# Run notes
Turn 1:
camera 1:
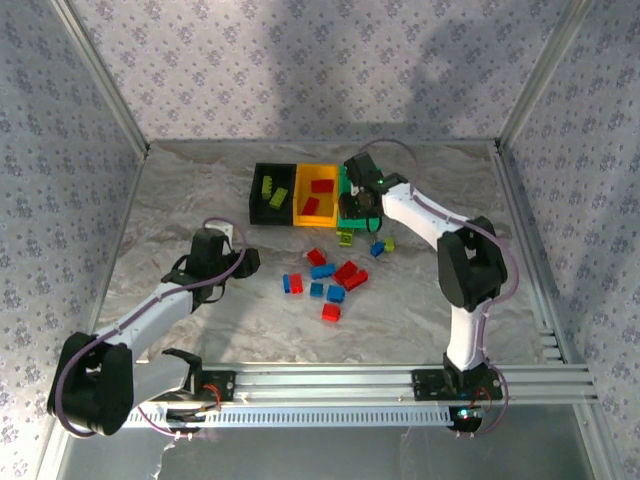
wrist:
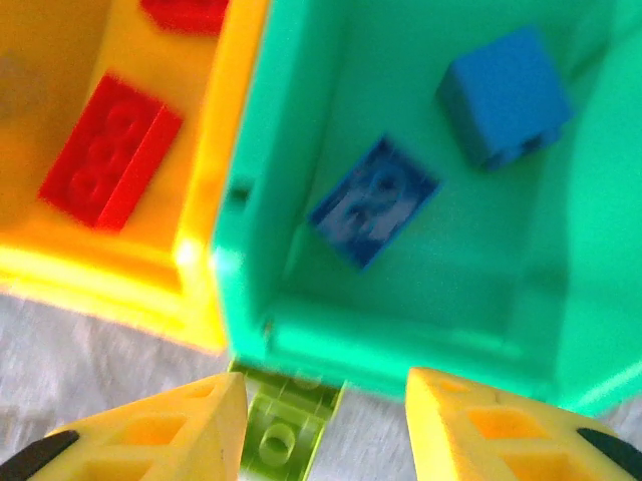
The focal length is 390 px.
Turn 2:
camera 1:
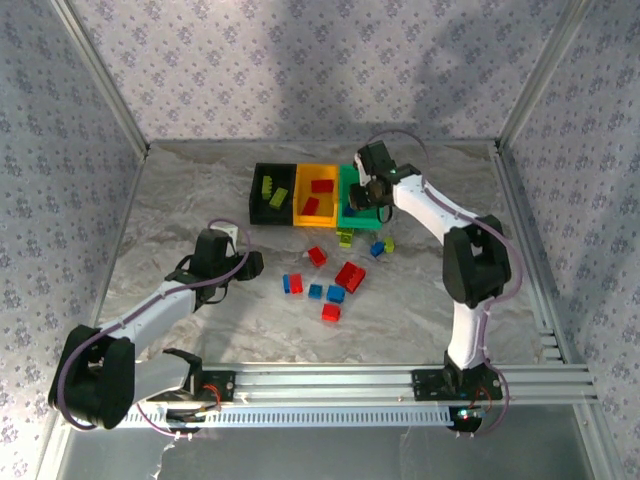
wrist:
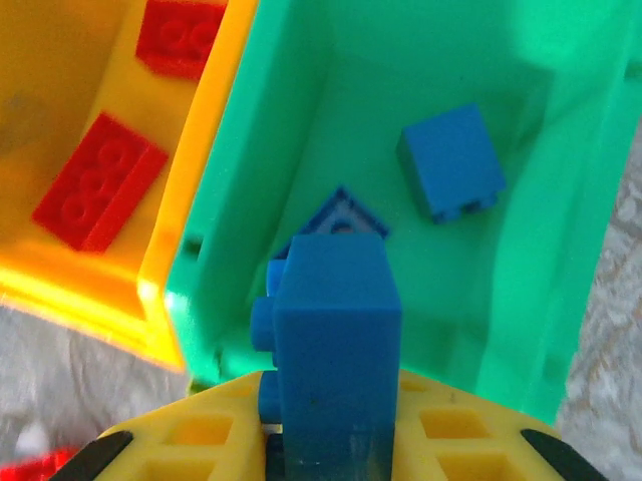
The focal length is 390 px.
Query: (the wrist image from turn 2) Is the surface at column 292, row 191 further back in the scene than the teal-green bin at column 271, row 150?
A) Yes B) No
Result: A) Yes
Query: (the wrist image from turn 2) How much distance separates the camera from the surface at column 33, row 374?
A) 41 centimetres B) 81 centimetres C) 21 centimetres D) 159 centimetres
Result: C) 21 centimetres
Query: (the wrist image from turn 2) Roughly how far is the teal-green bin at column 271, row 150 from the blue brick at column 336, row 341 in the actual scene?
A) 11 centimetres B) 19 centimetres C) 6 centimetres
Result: A) 11 centimetres
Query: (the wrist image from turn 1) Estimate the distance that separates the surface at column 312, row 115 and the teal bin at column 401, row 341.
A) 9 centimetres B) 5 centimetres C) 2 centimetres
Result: A) 9 centimetres
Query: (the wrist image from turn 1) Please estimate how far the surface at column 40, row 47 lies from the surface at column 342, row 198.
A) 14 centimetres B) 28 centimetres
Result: A) 14 centimetres
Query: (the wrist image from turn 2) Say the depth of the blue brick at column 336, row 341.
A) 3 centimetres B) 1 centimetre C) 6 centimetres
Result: C) 6 centimetres
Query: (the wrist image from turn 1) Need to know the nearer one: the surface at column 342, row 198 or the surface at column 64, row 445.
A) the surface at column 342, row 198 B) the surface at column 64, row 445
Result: B) the surface at column 64, row 445
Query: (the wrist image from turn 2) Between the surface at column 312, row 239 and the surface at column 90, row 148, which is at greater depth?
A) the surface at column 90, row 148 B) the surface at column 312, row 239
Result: A) the surface at column 90, row 148
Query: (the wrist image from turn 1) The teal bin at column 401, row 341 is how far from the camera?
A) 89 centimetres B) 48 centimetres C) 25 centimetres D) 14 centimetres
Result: D) 14 centimetres
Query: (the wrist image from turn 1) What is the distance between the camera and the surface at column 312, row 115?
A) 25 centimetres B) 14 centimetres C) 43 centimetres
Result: B) 14 centimetres
